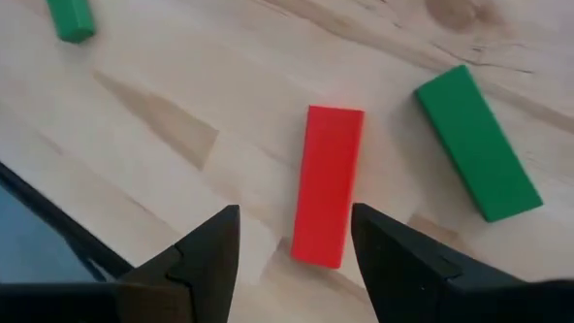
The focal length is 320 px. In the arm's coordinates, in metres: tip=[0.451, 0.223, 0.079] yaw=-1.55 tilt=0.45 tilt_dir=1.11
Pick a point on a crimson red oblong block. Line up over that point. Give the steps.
Crimson red oblong block: pixel (327, 185)
Going straight down, the gripper lands at: (339, 177)
Error right in the image ≈ -0.007 m
Error up in the image ≈ -0.005 m
Image right, in the arm's axes = (cos(yaw), sin(yaw)) = (cos(-1.55), sin(-1.55)) = (0.021, -1.000)
Image up, in the arm's axes = (-sin(yaw), cos(yaw)) = (1.000, 0.021)
Move = error right × image right + error up × image up = -0.007 × (0.021, -1.000) + (-0.005) × (1.000, 0.021) = (-0.005, 0.007) m
Target = tip + move = (0.451, 0.223) + (-0.005, 0.007) = (0.446, 0.230) m
Distance to move = √((-0.005)² + 0.007²) = 0.009 m
Lined up to begin with (within 0.02 m)? 0.009 < 0.02, so yes
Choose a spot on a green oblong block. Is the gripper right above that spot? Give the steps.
Green oblong block: pixel (478, 142)
Going straight down, the gripper lands at: (339, 177)
Error right in the image ≈ 0.064 m
Error up in the image ≈ 0.022 m
Image right, in the arm's axes = (cos(yaw), sin(yaw)) = (cos(-1.55), sin(-1.55)) = (0.021, -1.000)
Image up, in the arm's axes = (-sin(yaw), cos(yaw)) = (1.000, 0.021)
Move = error right × image right + error up × image up = 0.064 × (0.021, -1.000) + 0.022 × (1.000, 0.021) = (0.023, -0.064) m
Target = tip + move = (0.451, 0.223) + (0.023, -0.064) = (0.474, 0.159) m
Distance to move = √(0.023² + (-0.064)²) = 0.068 m
Lined up (within 0.02 m)? 0.068 ≥ 0.02, so no
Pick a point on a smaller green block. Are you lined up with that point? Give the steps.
Smaller green block: pixel (69, 11)
Going straight down, the gripper lands at: (339, 177)
Error right in the image ≈ -0.198 m
Error up in the image ≈ 0.108 m
Image right, in the arm's axes = (cos(yaw), sin(yaw)) = (cos(-1.55), sin(-1.55)) = (0.021, -1.000)
Image up, in the arm's axes = (-sin(yaw), cos(yaw)) = (1.000, 0.021)
Move = error right × image right + error up × image up = -0.198 × (0.021, -1.000) + 0.108 × (1.000, 0.021) = (0.104, 0.200) m
Target = tip + move = (0.451, 0.223) + (0.104, 0.200) = (0.555, 0.423) m
Distance to move = √(0.104² + 0.200²) = 0.225 m
Lined up (within 0.02 m)? 0.225 ≥ 0.02, so no
